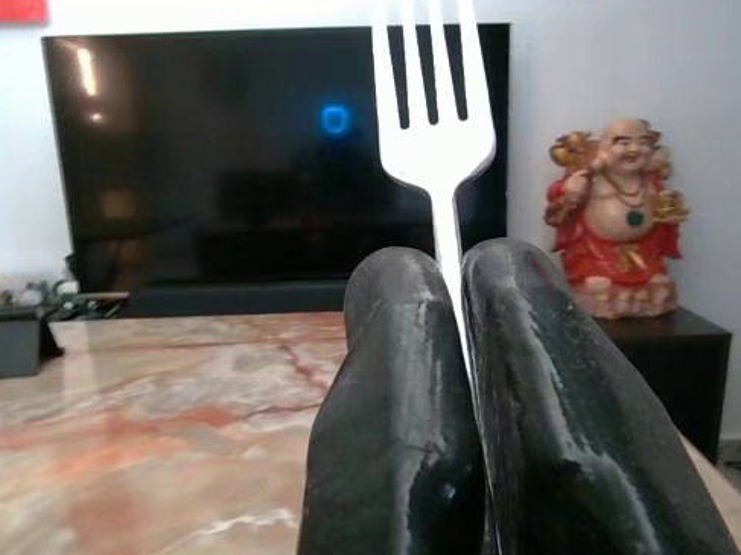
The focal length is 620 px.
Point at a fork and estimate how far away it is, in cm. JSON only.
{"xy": [431, 157], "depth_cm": 12.1}
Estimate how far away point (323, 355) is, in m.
0.73
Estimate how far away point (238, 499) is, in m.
0.44
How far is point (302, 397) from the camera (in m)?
0.61
